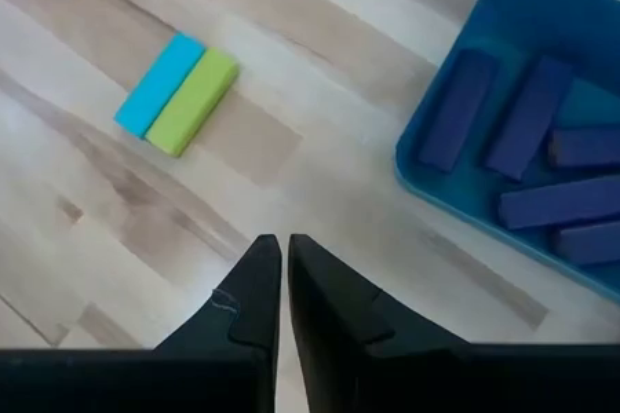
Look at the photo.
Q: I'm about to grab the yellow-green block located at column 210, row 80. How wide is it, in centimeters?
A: 2.6 centimeters
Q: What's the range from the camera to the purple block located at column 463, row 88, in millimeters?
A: 272 millimeters
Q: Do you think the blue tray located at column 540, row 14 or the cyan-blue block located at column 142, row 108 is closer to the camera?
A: The blue tray
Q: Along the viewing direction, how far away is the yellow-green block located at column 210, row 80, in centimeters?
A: 29.8 centimeters
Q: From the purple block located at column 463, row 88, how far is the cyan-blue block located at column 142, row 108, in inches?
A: 8.1 inches
